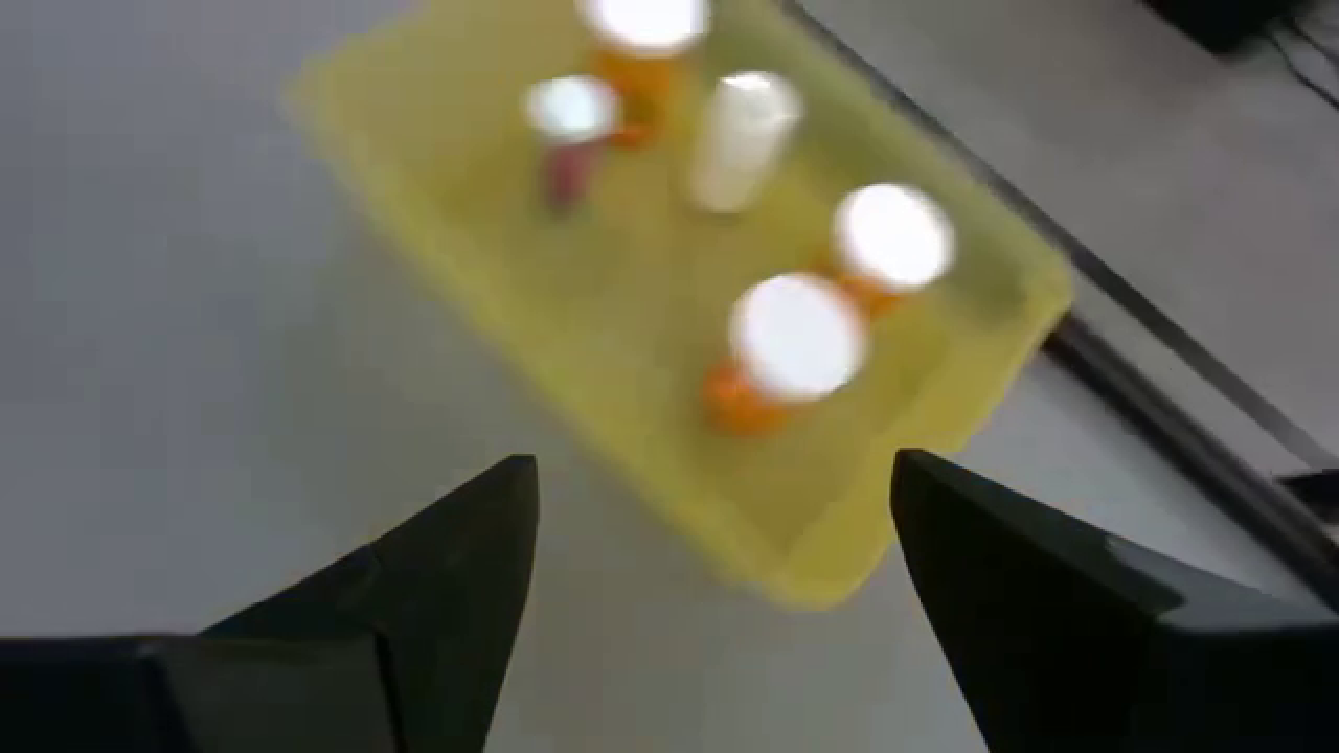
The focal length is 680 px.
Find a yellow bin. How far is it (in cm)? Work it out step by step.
Location: (524, 272)
Endpoints: (533, 386), (829, 50)
Size in pixels = sqrt((829 - 533)^2 + (386 - 50)^2) = 448 px
Physical size ≈ 19.7 cm
Distance from the camera = focal length * physical size / size in pixels = 680 * 19.7 / 448 = 29.9 cm
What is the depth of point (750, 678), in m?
0.25
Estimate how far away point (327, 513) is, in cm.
23.7
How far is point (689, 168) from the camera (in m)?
0.33
